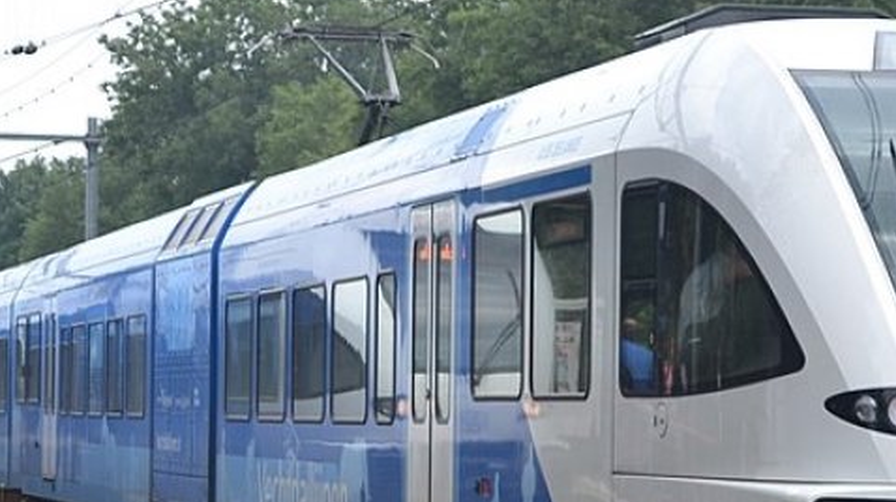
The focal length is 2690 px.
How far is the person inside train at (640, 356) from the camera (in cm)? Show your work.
Edge pixels: (637, 318), (637, 395)
Physical span ≈ 34.4 cm
Apparent span = 395 − 318 = 77 px
Distance from the camera = focal length × physical span ÷ apparent span = 2690 × 34.4 ÷ 77 = 1201.8 cm
